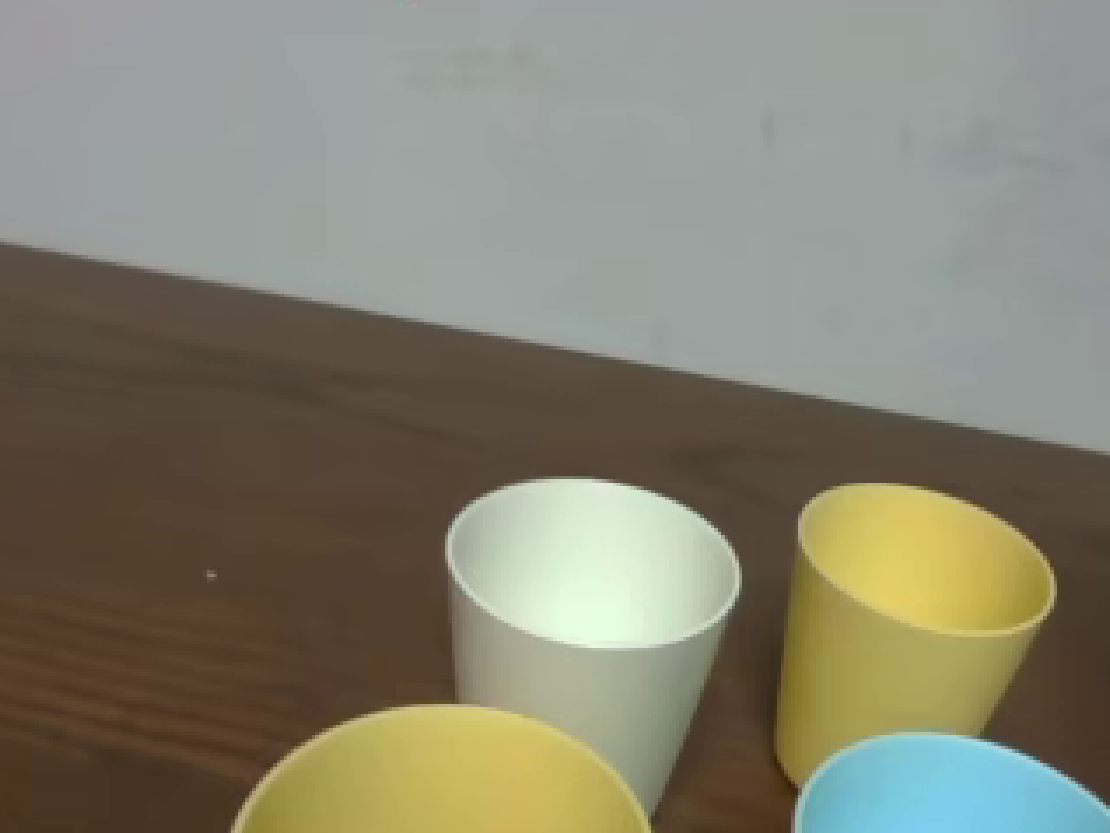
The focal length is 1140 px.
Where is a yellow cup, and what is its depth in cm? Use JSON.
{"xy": [926, 582], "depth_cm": 36.5}
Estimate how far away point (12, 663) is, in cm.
34.9
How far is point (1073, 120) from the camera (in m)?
0.54
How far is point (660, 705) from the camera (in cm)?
29.2
